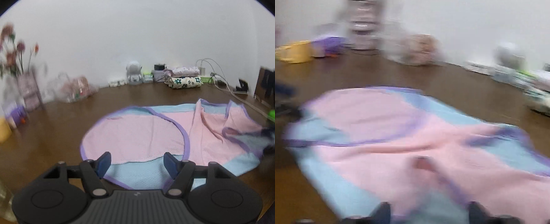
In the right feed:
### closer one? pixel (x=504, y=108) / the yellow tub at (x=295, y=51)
Pixel (x=504, y=108).

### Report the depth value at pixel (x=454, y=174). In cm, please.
Approx. 23.8 cm.

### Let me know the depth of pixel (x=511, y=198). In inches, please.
Approx. 8.5 in.

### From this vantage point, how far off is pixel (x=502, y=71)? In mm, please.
Approx. 713 mm.

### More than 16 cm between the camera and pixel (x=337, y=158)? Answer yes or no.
Yes.

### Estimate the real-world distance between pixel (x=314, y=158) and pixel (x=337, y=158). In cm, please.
Approx. 3.3 cm.

